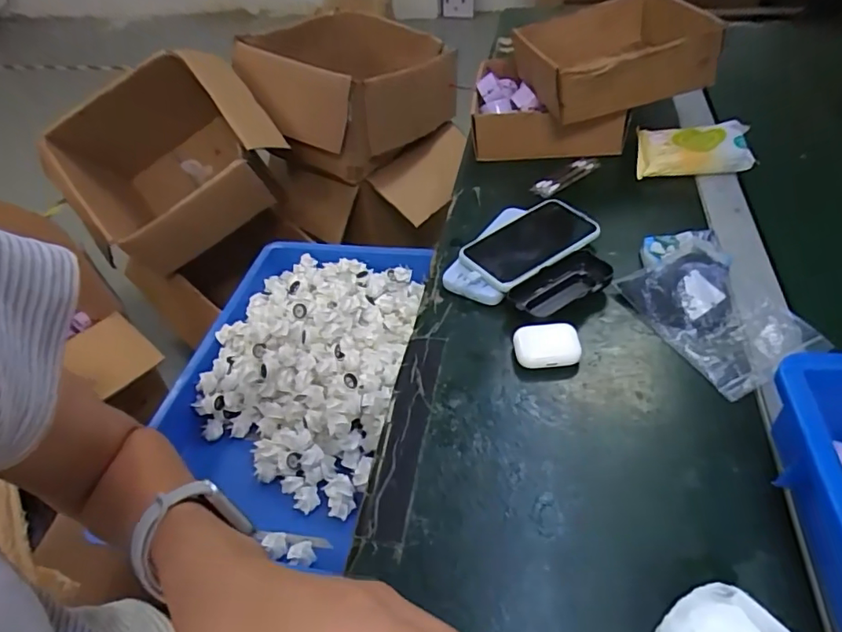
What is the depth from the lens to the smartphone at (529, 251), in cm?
58.4
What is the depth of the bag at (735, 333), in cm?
50.2
